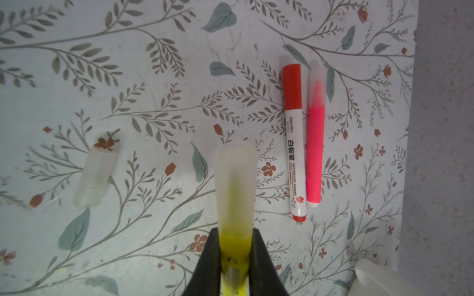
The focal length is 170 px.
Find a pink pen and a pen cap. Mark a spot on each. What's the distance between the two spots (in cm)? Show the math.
Pink pen: pixel (318, 74), depth ≈ 16.5 cm
Pen cap: pixel (292, 70), depth ≈ 15.0 cm
Gap across the image ≈ 3.1 cm
Depth gap = 16.5 − 15.0 = 1.5 cm
Total distance = √(gap across the image² + depth gap²) = √(3.1² + 1.5²) = 3.4 cm
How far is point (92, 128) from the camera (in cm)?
11.7
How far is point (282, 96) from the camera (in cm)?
16.4
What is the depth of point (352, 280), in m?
0.22
